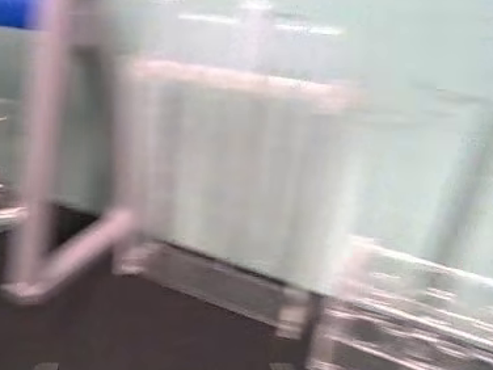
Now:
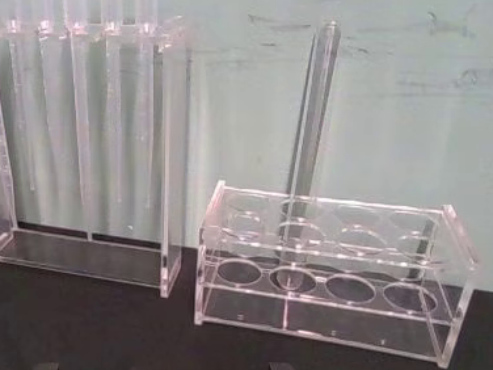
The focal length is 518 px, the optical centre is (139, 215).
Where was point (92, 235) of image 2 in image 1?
[227, 264]
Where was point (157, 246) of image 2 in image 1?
[284, 285]
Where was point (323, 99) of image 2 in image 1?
[483, 174]
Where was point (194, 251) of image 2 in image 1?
[321, 298]
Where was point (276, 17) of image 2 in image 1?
[445, 89]
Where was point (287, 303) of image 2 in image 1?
out of view
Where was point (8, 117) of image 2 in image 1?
[167, 145]
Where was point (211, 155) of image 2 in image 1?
[355, 210]
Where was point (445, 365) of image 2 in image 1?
out of view
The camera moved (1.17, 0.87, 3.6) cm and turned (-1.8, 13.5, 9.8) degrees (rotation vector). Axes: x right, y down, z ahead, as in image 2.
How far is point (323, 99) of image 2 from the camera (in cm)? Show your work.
Match in image 1: (483, 174)
Lens distortion: small
Without the rotation = (483, 174) rotated by (1.8, -13.5, -9.8) degrees = (318, 121)
Disparity in y = 121 - 99 = 22 px
Pixels from centre = 121 - 215 = -94 px
Depth = (focal length × move down - pixels from centre × move ahead) / disparity = (518 × 0.87 - (-94) × 3.6) / 22 = (450.66 - (-338.4)) / 22 = 789.06 / 22 = 35.9 cm
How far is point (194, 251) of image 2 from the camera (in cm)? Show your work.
Match in image 1: (321, 298)
Lens distortion: small
Without the rotation = (321, 298) rotated by (1.8, -13.5, -9.8) degrees = (202, 257)
Disparity in x = 202 - 194 = 8 px, too small to triangulate
Depth ≈ 43.0 cm
